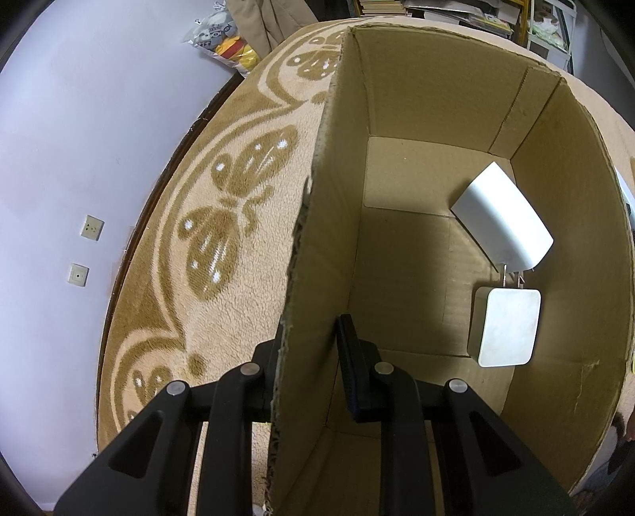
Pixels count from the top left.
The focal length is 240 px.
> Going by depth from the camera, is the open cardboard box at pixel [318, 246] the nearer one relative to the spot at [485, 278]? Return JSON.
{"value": true}
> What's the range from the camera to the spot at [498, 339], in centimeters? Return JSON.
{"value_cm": 11.3}
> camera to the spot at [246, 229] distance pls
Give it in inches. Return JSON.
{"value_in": 8.5}
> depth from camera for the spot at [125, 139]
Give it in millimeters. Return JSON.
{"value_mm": 650}
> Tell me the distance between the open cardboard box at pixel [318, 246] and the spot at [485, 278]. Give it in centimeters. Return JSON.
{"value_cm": 13.5}
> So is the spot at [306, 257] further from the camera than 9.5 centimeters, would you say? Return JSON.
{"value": false}
